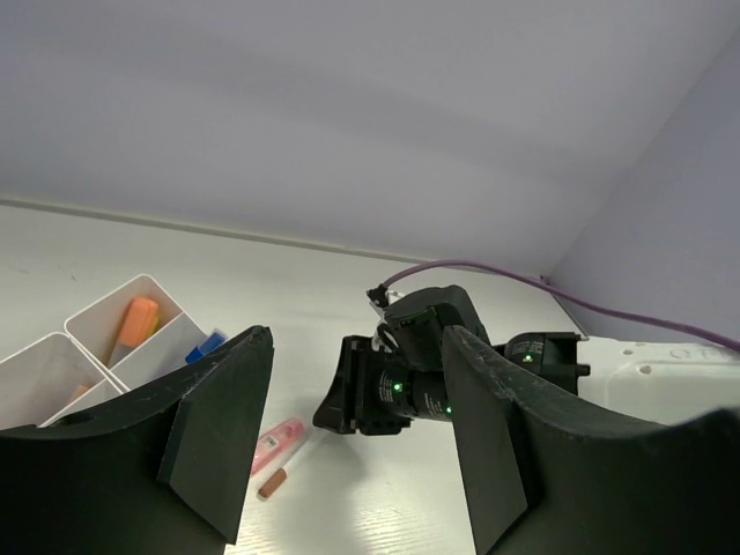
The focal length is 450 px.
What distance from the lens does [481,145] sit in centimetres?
81.1

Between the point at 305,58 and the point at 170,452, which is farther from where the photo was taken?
the point at 305,58

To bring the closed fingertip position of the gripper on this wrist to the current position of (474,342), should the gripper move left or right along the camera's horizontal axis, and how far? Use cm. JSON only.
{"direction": "right", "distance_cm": 3.3}

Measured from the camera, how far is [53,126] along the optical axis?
599 millimetres

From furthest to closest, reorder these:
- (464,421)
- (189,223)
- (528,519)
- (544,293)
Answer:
1. (544,293)
2. (189,223)
3. (464,421)
4. (528,519)

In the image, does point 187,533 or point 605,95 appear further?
point 605,95

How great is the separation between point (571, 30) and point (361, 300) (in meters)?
0.548

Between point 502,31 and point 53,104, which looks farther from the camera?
point 502,31

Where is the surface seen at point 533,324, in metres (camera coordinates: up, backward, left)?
(-0.079, -0.890, -0.316)

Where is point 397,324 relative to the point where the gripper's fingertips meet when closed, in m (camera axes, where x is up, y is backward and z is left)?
(-0.016, -0.218, -0.025)

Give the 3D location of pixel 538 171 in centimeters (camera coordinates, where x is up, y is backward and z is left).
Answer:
(22.2, -89.0, -32.6)

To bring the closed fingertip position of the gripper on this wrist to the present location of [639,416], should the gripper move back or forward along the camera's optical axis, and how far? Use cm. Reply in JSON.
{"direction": "forward", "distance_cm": 16.9}

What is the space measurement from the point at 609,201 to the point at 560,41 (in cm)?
40.1

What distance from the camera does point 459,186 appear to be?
858mm

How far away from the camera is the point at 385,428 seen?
1.504 ft

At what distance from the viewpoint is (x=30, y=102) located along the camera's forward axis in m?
0.574

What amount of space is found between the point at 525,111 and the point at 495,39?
146mm

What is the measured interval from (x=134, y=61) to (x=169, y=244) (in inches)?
9.61

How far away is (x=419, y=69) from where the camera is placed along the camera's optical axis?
2.266 ft

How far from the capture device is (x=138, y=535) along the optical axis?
71mm

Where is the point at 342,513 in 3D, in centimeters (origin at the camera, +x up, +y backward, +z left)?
(-23.3, -45.6, 3.1)

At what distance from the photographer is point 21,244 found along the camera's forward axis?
55.8 cm

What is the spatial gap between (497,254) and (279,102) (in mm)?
581

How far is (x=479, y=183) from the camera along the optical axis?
2.843 ft

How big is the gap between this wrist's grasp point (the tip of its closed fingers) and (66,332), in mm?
290

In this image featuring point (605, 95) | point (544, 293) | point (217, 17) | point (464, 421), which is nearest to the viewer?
point (464, 421)

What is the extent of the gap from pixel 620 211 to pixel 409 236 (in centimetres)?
46.5
